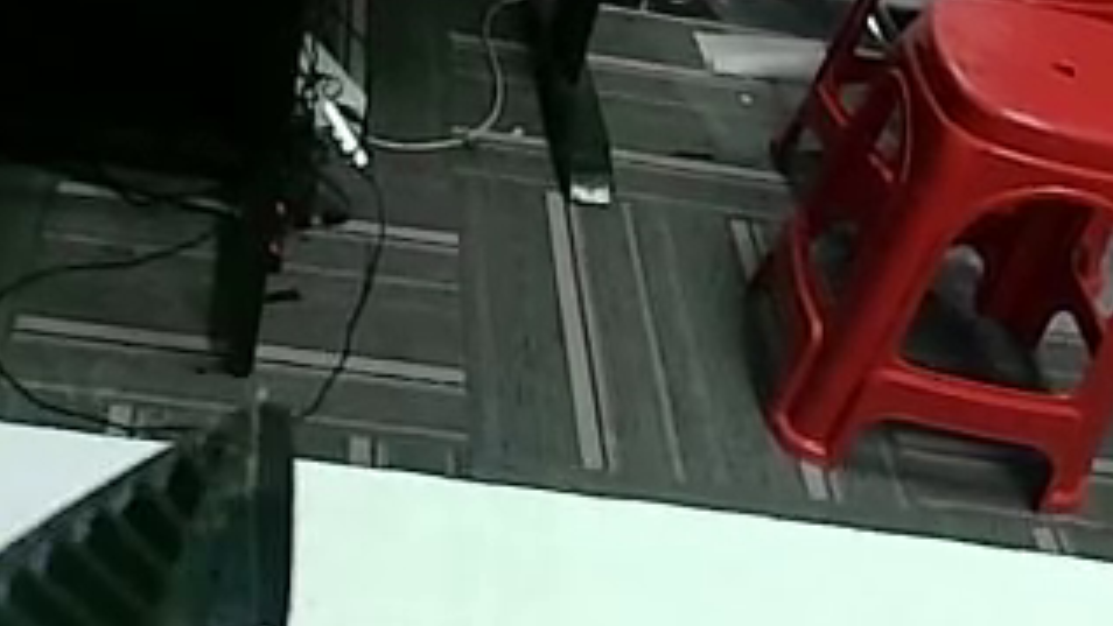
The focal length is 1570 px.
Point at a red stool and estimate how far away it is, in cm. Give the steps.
Position in the image: (1041, 117)
Endpoints: (908, 420), (1075, 16)
Size in pixels = √((1075 - 908)² + (420 - 16)²) = 437 px
True size ≈ 46.5 cm
Depth = focal length · true size / size in pixels = 1570 · 46.5 / 437 = 167.1 cm
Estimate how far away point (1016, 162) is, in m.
1.53
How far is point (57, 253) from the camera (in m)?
1.80
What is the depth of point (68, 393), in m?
1.63
